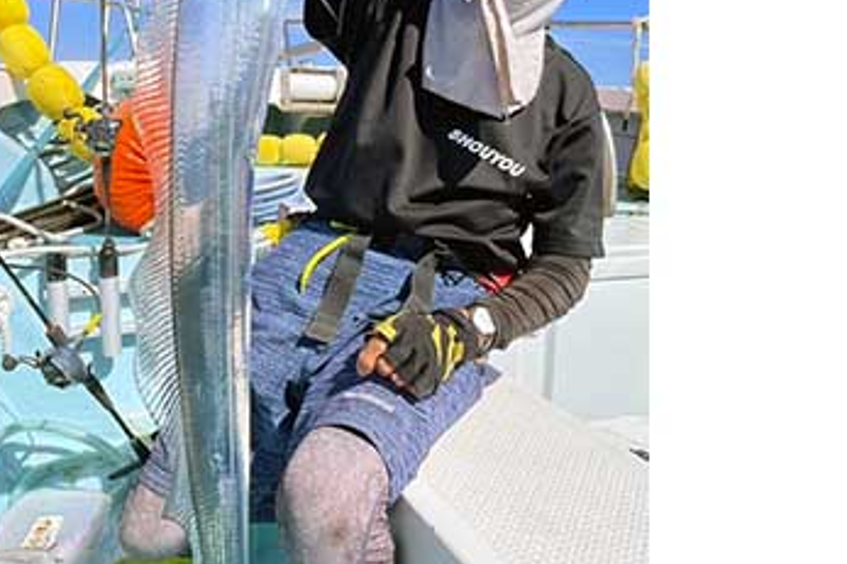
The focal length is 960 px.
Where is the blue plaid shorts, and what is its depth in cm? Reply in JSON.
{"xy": [330, 367], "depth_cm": 138.2}
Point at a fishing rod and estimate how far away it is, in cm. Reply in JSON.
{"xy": [62, 343], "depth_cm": 156.1}
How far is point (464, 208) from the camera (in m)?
1.477
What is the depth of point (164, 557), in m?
1.426
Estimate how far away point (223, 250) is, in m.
0.970
